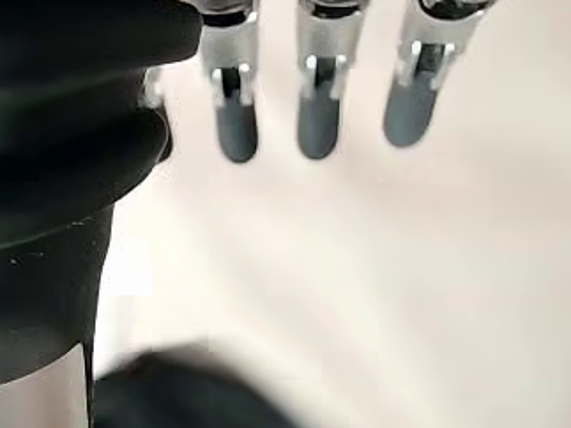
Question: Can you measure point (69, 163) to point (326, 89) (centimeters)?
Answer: Best guess: 10.7 cm.

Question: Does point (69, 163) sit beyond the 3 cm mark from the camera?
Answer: yes

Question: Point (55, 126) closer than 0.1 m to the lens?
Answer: yes

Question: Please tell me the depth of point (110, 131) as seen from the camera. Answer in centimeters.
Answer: 6.1 cm.

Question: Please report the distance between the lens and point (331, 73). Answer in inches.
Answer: Looks like 5.9 in.

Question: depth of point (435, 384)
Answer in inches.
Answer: It's roughly 11.0 in from the lens.

